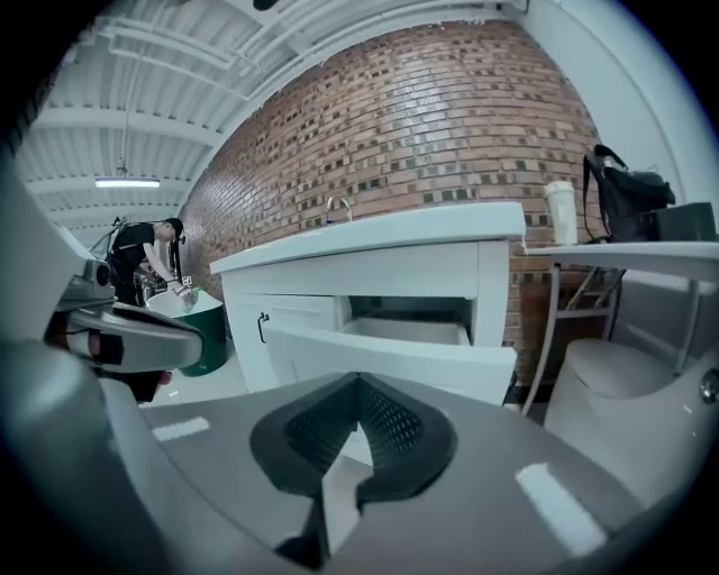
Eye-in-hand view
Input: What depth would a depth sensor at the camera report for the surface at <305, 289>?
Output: 41.0 centimeters
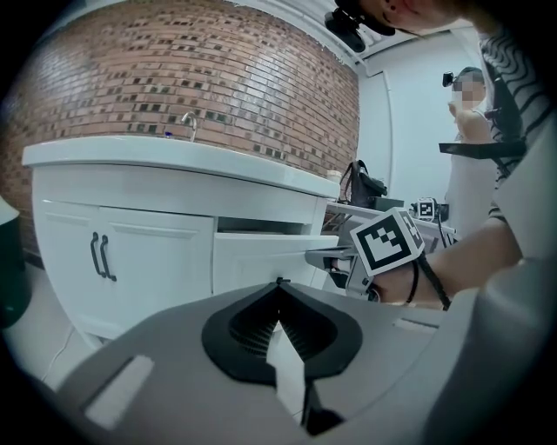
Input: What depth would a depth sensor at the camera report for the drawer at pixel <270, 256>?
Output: 23.9 centimeters
